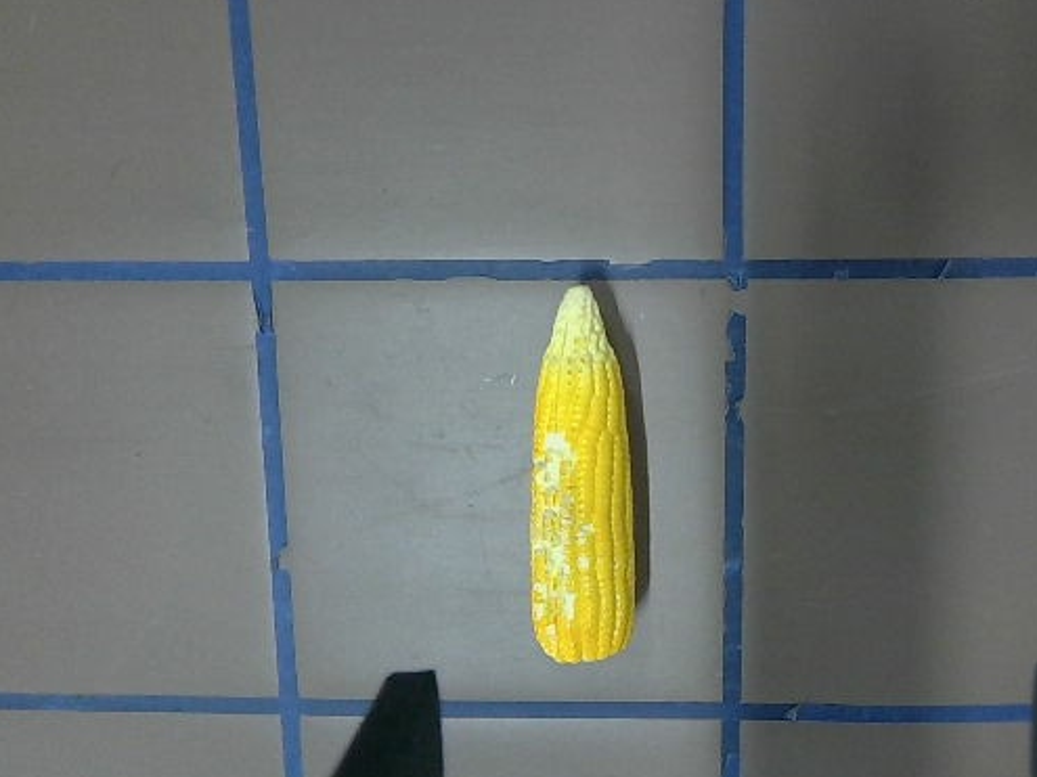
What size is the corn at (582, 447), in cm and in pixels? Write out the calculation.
Physical size ≈ 18.1 cm
Opposite edges: (582, 285), (582, 660)
Apparent size = 660 - 285 = 375 px
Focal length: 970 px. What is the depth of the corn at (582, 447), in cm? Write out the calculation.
Distance from the camera = focal length × physical size / apparent size = 970 × 18.1 / 375 = 46.8 cm
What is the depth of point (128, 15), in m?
0.468
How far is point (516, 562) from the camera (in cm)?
51.1
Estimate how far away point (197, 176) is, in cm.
48.0
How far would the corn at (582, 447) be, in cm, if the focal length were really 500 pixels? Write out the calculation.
Distance from the camera = focal length × physical size / apparent size = 500 × 18.1 / 375 = 24.1 cm
